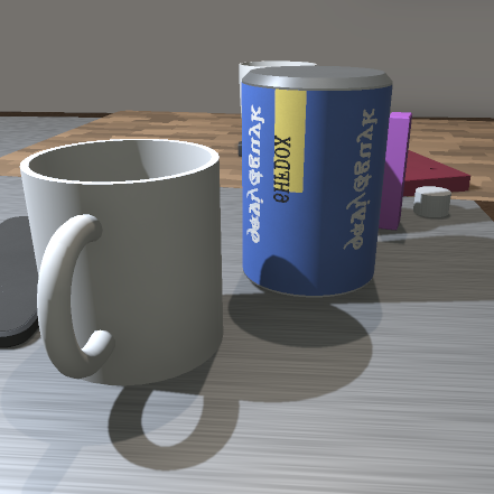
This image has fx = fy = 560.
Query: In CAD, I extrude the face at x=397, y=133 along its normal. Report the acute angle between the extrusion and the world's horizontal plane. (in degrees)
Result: approximately 0 deg
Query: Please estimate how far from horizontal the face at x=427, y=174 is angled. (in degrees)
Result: approximately 2 deg
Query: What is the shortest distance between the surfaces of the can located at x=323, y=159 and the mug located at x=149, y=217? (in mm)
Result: approximately 32 mm
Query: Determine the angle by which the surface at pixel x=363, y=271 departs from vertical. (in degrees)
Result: approximately 0 deg
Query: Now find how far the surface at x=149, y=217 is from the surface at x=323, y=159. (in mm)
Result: approximately 96 mm
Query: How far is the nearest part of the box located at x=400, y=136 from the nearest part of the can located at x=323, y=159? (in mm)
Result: approximately 56 mm
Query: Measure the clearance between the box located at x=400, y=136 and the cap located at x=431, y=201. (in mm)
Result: approximately 23 mm
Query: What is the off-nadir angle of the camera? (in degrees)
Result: approximately 68 deg
